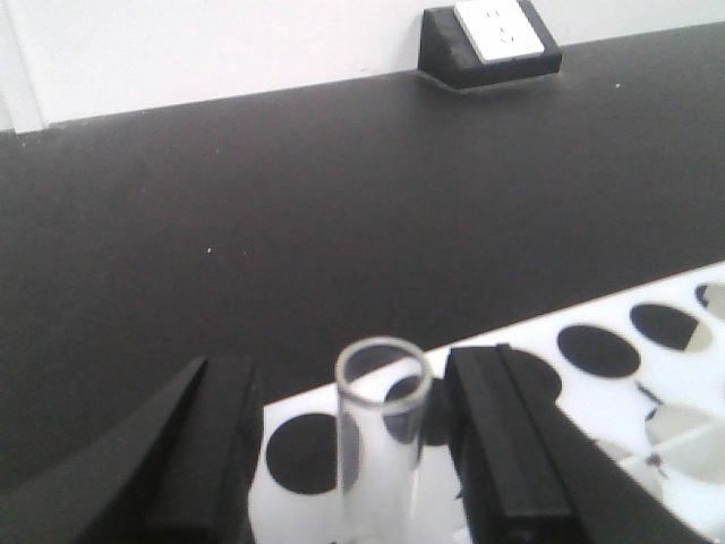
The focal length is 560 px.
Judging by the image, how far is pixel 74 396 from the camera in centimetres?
27.6

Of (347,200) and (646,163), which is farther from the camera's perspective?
(646,163)

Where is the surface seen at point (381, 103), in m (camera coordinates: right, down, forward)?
(0.030, -0.158, 0.600)

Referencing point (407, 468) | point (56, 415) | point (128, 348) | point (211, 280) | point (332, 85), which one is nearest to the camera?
point (407, 468)

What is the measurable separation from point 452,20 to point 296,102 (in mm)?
211

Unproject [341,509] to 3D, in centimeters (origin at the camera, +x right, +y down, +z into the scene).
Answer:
(-0.3, 5.8, 12.5)

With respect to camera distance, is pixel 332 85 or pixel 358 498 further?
pixel 332 85

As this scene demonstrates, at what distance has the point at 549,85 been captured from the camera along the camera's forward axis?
644 millimetres

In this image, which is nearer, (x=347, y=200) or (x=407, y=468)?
(x=407, y=468)

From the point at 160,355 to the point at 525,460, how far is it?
249 millimetres

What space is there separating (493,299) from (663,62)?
54.9 centimetres

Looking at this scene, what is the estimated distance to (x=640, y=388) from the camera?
0.511ft

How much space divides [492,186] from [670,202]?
0.13 m

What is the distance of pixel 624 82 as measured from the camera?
653 mm

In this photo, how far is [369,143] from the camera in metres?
0.52

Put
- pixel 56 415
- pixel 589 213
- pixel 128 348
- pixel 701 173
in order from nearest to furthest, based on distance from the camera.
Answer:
pixel 56 415 < pixel 128 348 < pixel 589 213 < pixel 701 173

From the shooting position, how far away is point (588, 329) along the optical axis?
0.18 m

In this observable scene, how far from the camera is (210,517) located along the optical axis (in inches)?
2.90

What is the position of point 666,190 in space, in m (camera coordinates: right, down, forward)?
(0.247, -0.047, 0.444)

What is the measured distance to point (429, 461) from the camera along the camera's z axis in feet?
0.45

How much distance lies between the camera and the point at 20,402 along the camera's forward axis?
272 millimetres

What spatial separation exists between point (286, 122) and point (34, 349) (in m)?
0.33

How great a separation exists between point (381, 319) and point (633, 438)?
0.19m
